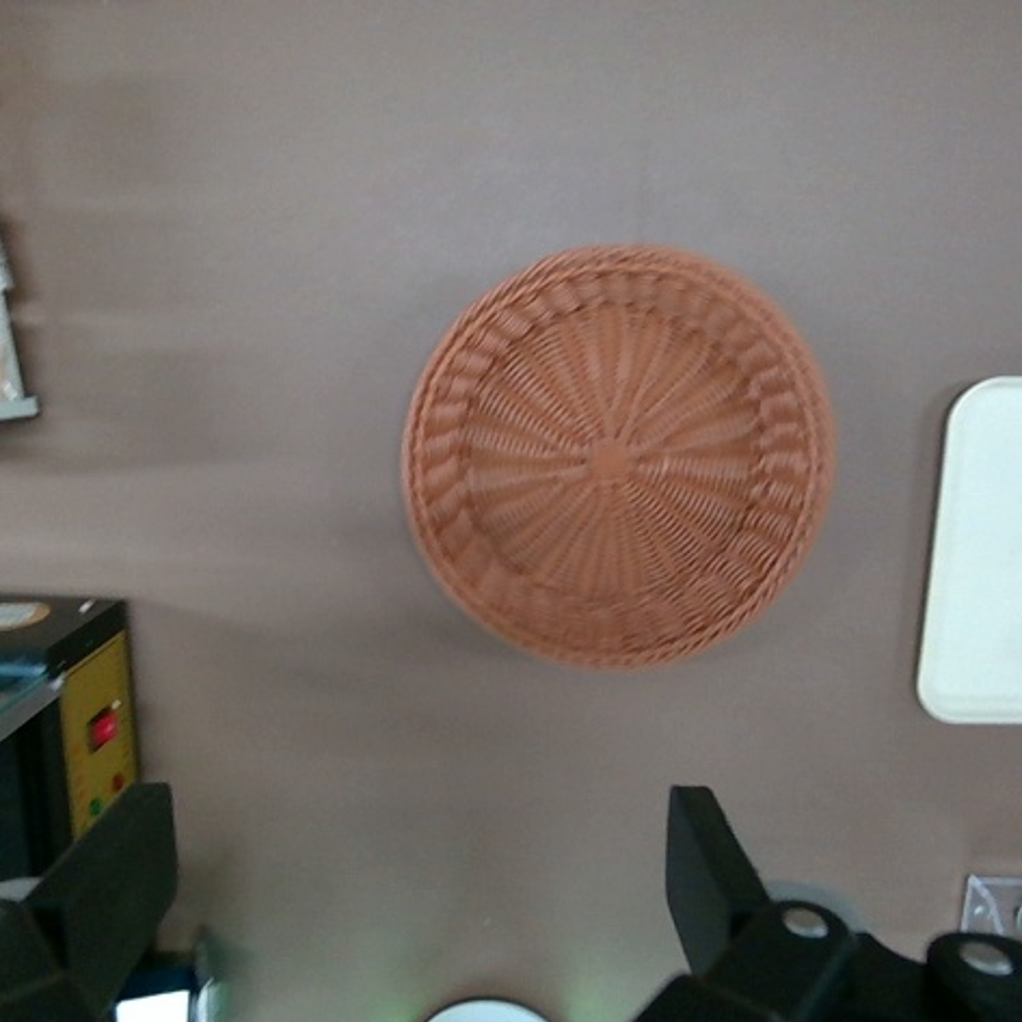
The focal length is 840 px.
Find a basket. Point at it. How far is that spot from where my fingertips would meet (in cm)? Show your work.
Where the fingertips would meet: at (427, 798), depth ≈ 16.3 cm
Basket: at (621, 437), depth ≈ 61.0 cm
Ahead = object depth − fingertip depth = 61.0 − 16.3 = 44.7 cm
Right of the fingertips ≈ 10.8 cm
Down from the fingertips ≈ -12.0 cm
Straight-line distance = √(ahead² + right² + down²) = √(44.7² + 10.8² + (-12.0)²) = 47.5 cm
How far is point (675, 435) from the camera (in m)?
0.608
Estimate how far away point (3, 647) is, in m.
0.556
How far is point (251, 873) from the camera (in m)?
0.723
